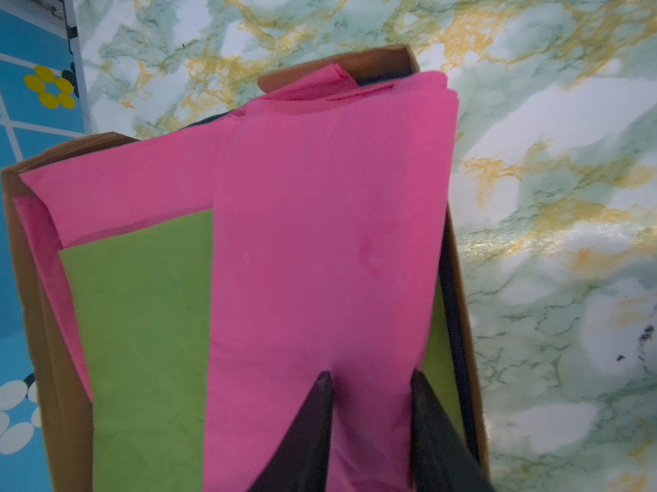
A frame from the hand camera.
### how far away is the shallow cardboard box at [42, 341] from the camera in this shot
16.6 cm

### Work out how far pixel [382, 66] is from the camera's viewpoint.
9.7 cm

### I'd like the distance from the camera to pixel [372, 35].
14.5 cm

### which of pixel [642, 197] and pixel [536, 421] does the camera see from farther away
pixel [536, 421]

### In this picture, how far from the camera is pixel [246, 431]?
12.2 cm

